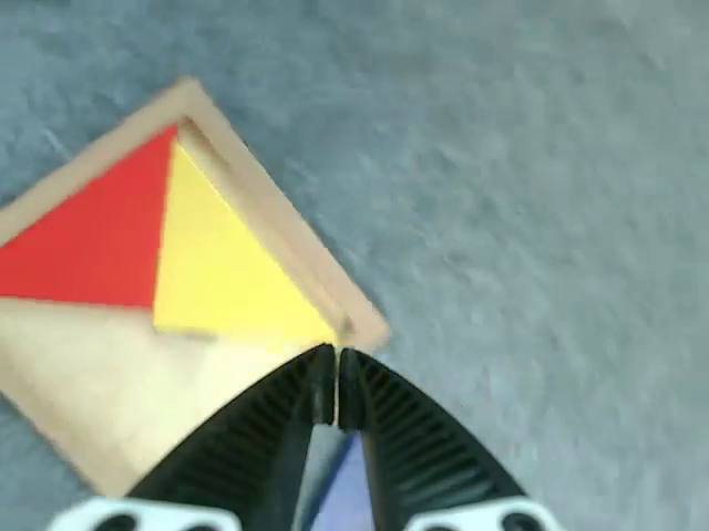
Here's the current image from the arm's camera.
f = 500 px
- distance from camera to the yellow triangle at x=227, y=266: 7.1 in
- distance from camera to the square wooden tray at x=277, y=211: 7.2 in
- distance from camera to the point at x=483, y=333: 8.1 in
